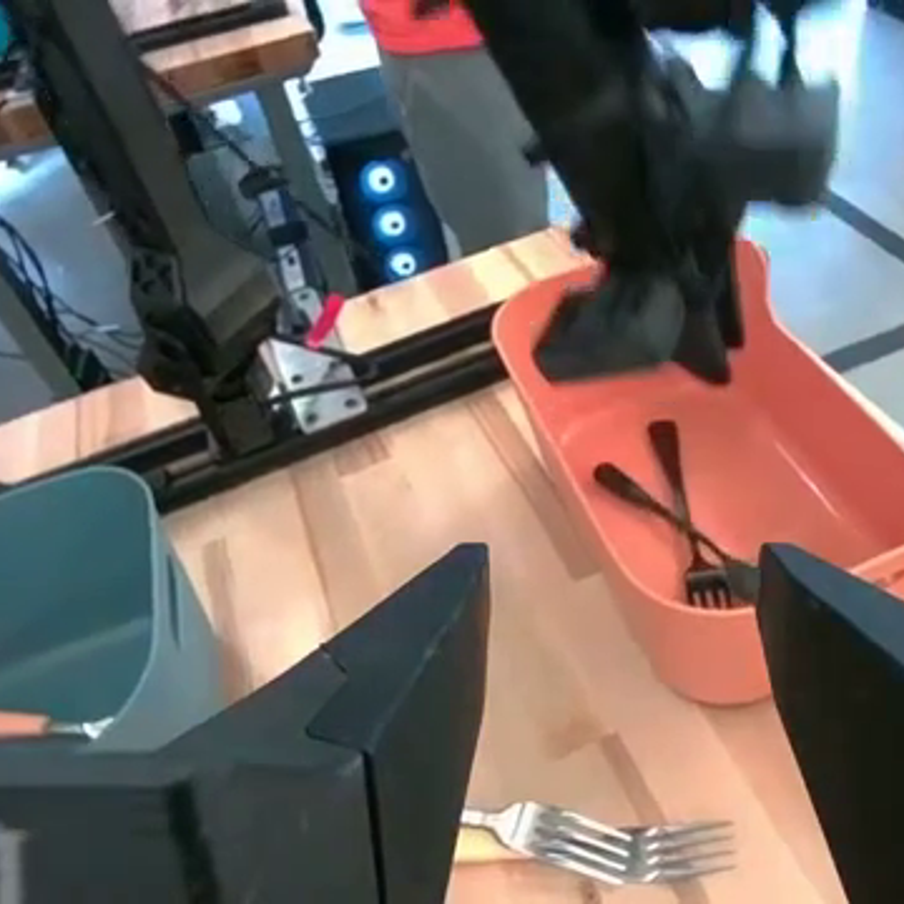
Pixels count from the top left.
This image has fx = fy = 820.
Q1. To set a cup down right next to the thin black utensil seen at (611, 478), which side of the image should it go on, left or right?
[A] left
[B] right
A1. [B] right

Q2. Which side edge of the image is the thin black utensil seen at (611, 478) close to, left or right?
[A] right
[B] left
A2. [A] right

